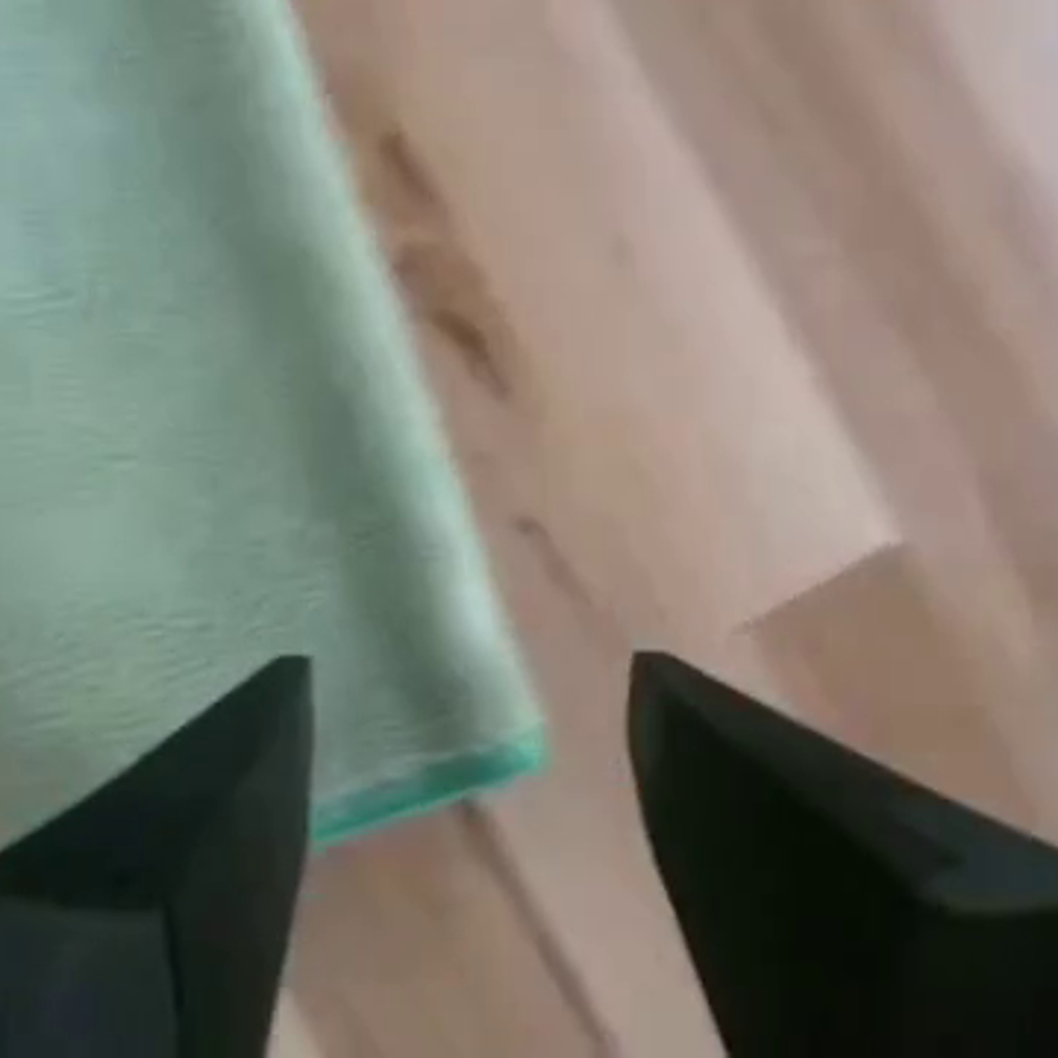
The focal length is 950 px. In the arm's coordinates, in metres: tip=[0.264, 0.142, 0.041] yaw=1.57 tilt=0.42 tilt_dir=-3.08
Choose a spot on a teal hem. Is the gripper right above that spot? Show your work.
Teal hem: at (442, 783)
Spot straight below the gripper: (461, 662)
Offset right in the image ≈ -0.003 m
Offset up in the image ≈ -0.020 m
Image right, in the arm's axes = (cos(yaw), sin(yaw)) = (cos(1.57), sin(1.57)) = (0.001, 1.000)
Image up, in the arm's axes = (-sin(yaw), cos(yaw)) = (-1.000, 0.001)
Move = offset right × image right + offset up × image up = -0.003 × (0.001, 1.000) + (-0.020) × (-1.000, 0.001) = (0.020, -0.003) m
New position = tip + move = (0.264, 0.142) + (0.020, -0.003) = (0.284, 0.139) m
Distance to move = √(0.020² + (-0.003)²) = 0.02022 m
Lined up (within 0.02 m)? 0.02022 ≥ 0.02, so no
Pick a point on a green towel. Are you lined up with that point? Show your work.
Green towel: at (63, 230)
Spot straight below the gripper: (461, 662)
Offset right in the image ≈ -0.067 m
Offset up in the image ≈ 0.072 m
Image right, in the arm's axes = (cos(yaw), sin(yaw)) = (cos(1.57), sin(1.57)) = (0.001, 1.000)
Image up, in the arm's axes = (-sin(yaw), cos(yaw)) = (-1.000, 0.001)
Move = offset right × image right + offset up × image up = -0.067 × (0.001, 1.000) + 0.072 × (-1.000, 0.001) = (-0.072, -0.067) m
New position = tip + move = (0.264, 0.142) + (-0.072, -0.067) = (0.192, 0.075) m
Distance to move = √((-0.072)² + (-0.067)²) = 0.098 m
Lined up (within 0.02 m)? 0.098 ≥ 0.02, so no
